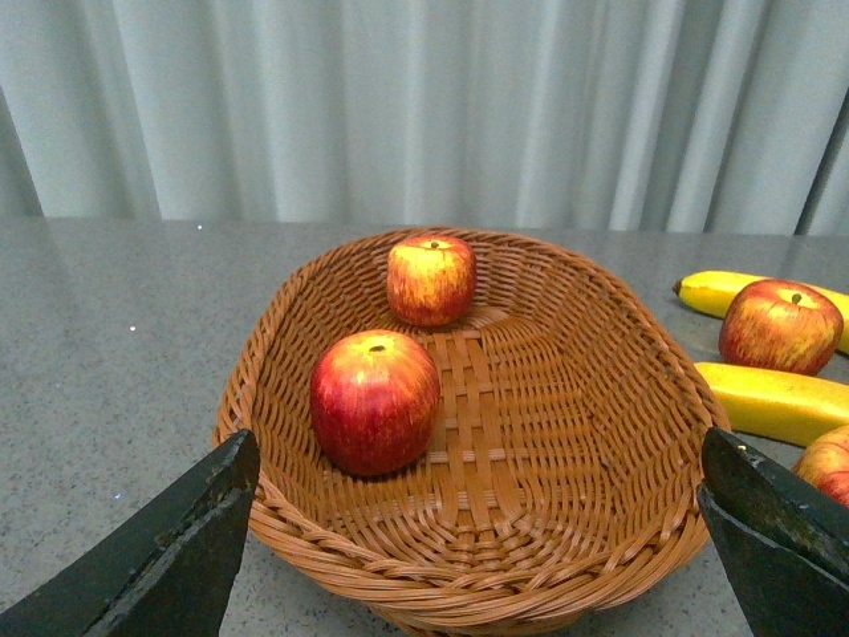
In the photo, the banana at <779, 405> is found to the right of the gripper.
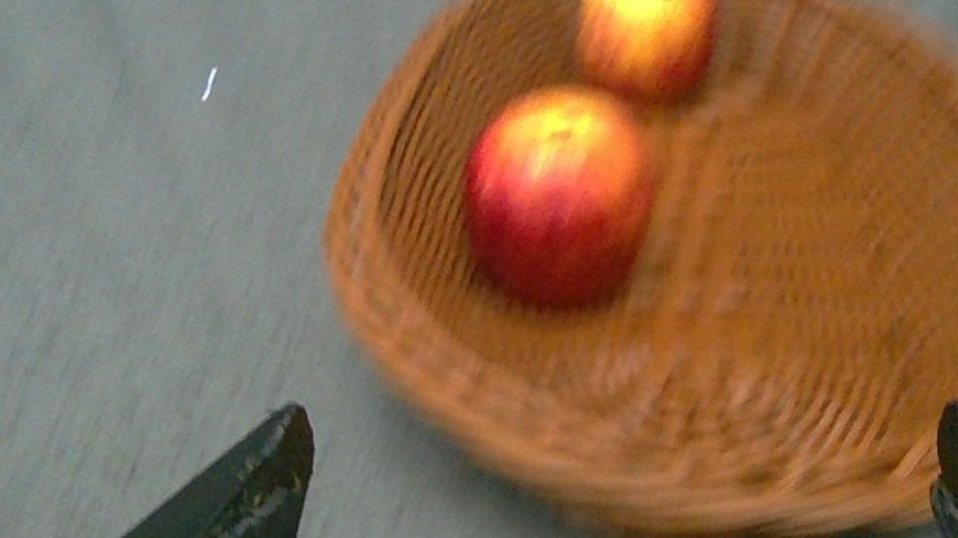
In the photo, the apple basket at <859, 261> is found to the right of the gripper.
